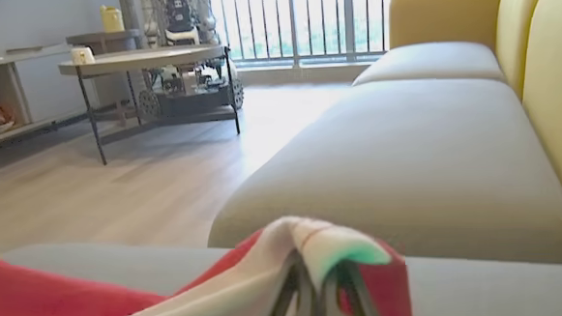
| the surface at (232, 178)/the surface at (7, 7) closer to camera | the surface at (232, 178) |
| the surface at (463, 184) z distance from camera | 0.72 meters |
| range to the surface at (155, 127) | 2.94 meters |
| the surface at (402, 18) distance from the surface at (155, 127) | 1.61 meters |
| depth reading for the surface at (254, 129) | 2.77 meters |
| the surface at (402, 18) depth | 2.91 meters |
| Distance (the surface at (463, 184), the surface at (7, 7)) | 3.08 meters |
